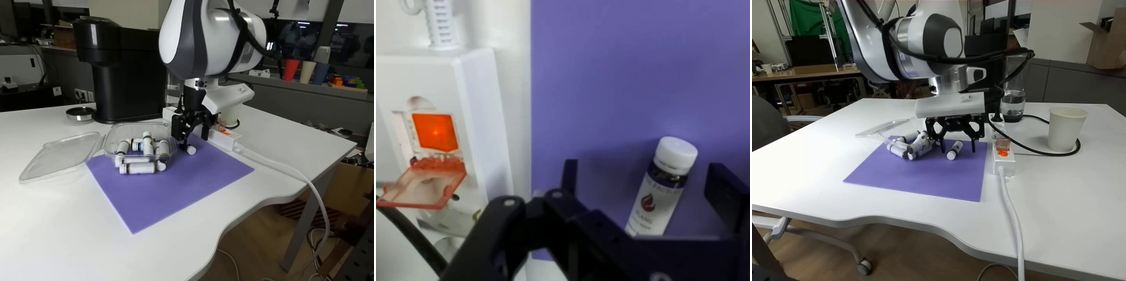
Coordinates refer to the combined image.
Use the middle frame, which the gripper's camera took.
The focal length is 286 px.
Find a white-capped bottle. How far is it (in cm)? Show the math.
Location: (657, 191)
Endpoints: (642, 181), (680, 197)
Span in pixels = √((680 − 642)² + (197 − 181)²) = 41 px
Real span ≈ 2.4 cm
Distance from the camera = focal length × real span ÷ span in pixels = 286 × 2.4 ÷ 41 = 16.7 cm
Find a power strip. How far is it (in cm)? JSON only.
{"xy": [430, 79], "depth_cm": 13.3}
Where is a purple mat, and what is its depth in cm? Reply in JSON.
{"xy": [672, 70], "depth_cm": 15.7}
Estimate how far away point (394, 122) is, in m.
0.145
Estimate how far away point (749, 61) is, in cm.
15.1
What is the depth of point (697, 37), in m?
0.149
